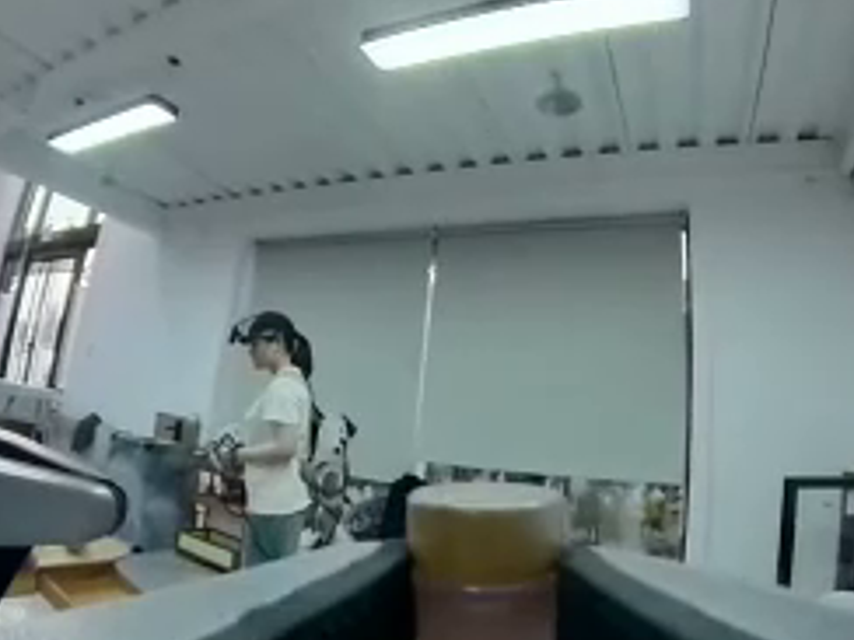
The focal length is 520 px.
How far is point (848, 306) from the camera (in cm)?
284.9
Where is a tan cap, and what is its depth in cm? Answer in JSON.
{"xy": [474, 533], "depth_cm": 9.7}
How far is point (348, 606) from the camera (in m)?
0.082
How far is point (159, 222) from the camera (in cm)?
490.4
